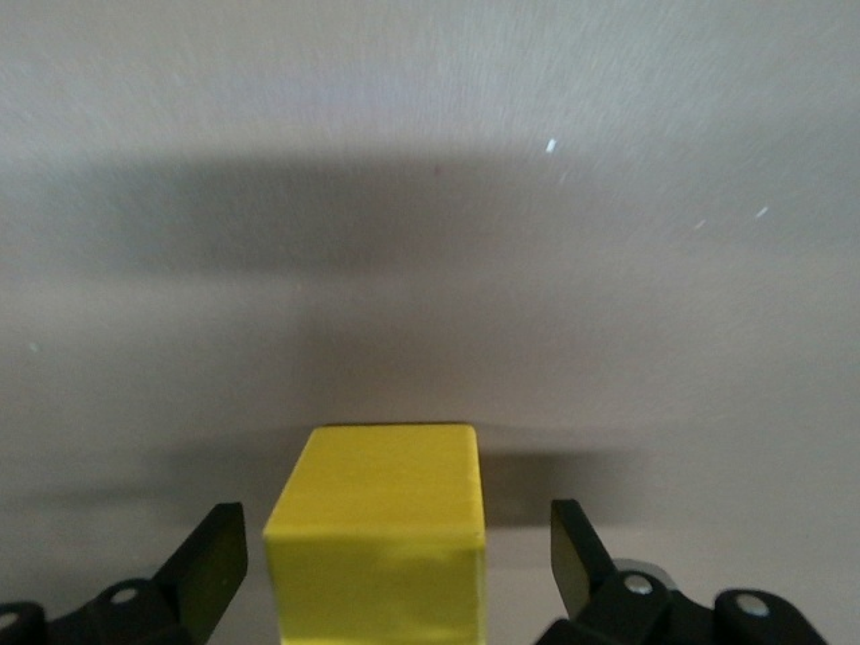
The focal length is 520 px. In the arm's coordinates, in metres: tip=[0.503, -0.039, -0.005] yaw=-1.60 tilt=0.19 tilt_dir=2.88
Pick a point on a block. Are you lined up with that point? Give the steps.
Block: at (374, 536)
Going straight down, the gripper lands at: (399, 513)
Offset right in the picture ≈ -0.001 m
Offset up in the picture ≈ 0.025 m, after correcting for the viewing angle (in raw pixels, the point is below the landing spot)
Picture right, in the arm's axes = (cos(yaw), sin(yaw)) = (cos(-1.60), sin(-1.60)) = (-0.029, -1.000)
Picture up, in the arm's axes = (-sin(yaw), cos(yaw)) = (1.000, -0.029)
Move = offset right × picture right + offset up × picture up = -0.001 × (-0.029, -1.000) + 0.025 × (1.000, -0.029) = (0.025, 0.000) m
Goal = tip + move = (0.503, -0.039) + (0.025, 0.000) = (0.528, -0.039) m
Length of the move = √(0.025² + 0.000²) = 0.025 m
Lined up (within 0.02 m)? 0.025 ≥ 0.02, so no
